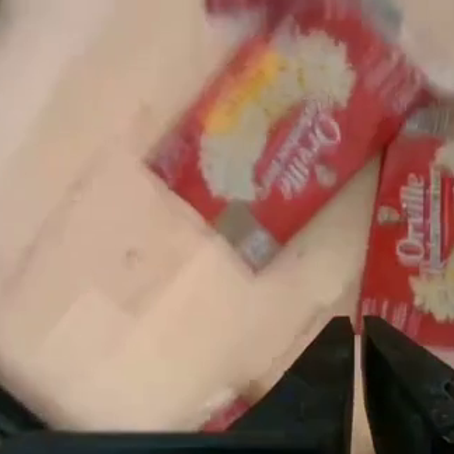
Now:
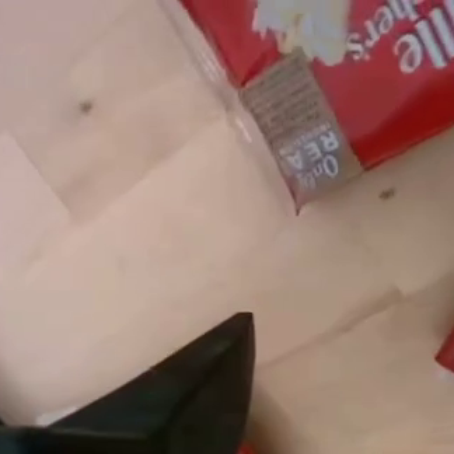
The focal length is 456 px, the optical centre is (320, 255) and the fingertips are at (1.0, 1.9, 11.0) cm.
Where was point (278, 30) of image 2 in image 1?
[223, 192]
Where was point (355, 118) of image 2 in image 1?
[271, 223]
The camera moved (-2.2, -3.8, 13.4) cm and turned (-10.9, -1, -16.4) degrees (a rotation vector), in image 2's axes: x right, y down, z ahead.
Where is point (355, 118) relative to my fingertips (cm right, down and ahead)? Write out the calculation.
Match in image 1: (271, 223)
Lens distortion: small
Without the rotation = (271, 223) rotated by (10.9, 1, 16.4) degrees = (301, 123)
Parallax in x = 301 − 355 = -54 px
Pixels from centre = 301 − 320 = -19 px
Depth = (focal length × move right − pixels from centre × move ahead) ÷ parallax = (456 × (-2.2) − (-19) × 13.4) ÷ (-54) = (-1003.2 − (-254.6)) ÷ (-54) = -748.6 ÷ (-54) = 13.9 cm
Right of the camera = (x − centre x) × depth ÷ focal length = (355 − 320) × 13.9 ÷ 456 = 1.1 cm
Down from the camera = (y − centre y) × depth ÷ focal length = (118 − 255) × 13.9 ÷ 456 = -4.2 cm
From the fingertips = (right, down, depth) − fingertips = (1.1, -4.2, 13.9) − (1.0, 1.9, 11.0) = (0.1, -6.1, 2.9) cm
Between the fingers? no
